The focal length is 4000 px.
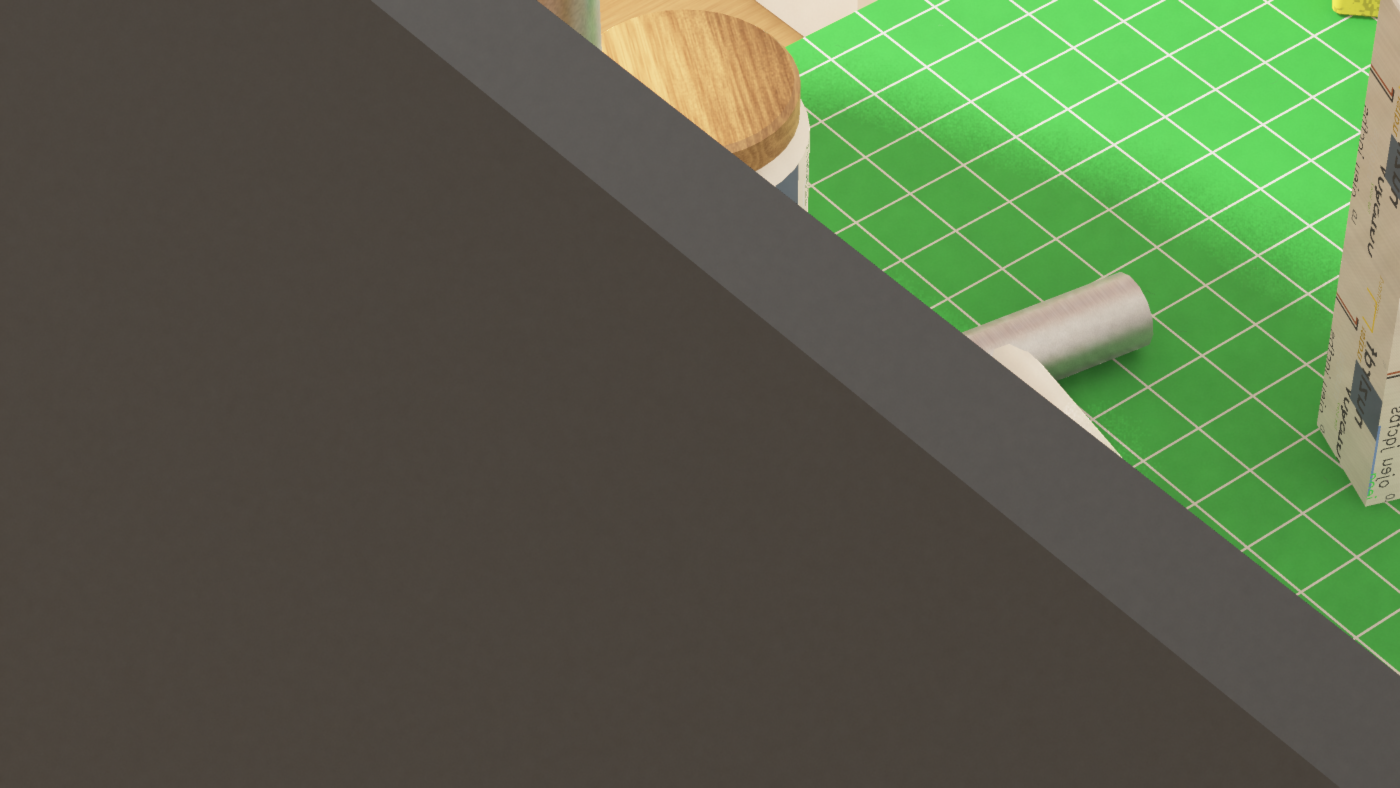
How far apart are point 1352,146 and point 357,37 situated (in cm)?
83.8

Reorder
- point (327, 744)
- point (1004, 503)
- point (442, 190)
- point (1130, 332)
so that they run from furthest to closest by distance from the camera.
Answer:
point (1130, 332) → point (327, 744) → point (442, 190) → point (1004, 503)

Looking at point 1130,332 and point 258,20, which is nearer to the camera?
point 258,20

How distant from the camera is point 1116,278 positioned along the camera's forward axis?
1338 mm

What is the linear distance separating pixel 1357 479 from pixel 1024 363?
114 millimetres

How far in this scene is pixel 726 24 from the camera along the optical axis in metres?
1.248

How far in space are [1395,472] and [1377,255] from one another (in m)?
0.084

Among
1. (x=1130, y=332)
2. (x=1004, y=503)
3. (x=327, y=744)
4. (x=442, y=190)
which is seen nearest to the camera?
(x=1004, y=503)

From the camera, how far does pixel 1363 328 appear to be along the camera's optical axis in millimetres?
1265

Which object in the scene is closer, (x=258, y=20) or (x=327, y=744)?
(x=258, y=20)

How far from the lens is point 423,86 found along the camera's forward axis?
627 millimetres

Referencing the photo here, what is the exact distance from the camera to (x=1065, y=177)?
4.635ft

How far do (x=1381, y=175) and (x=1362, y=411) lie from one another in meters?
0.092

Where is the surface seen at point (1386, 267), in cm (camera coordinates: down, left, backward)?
(-3.9, -21.2, -123.6)

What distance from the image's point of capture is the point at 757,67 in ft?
4.045

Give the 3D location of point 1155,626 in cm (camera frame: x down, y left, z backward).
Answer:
(3.1, -6.1, -53.3)

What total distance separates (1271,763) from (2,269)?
1.224ft

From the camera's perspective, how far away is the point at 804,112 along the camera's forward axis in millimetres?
1247

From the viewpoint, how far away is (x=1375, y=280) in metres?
1.247

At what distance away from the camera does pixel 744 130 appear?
1212mm

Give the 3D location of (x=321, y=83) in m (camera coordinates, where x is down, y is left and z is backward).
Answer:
(-0.051, 0.062, -0.656)

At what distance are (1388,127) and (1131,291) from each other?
14.5 cm
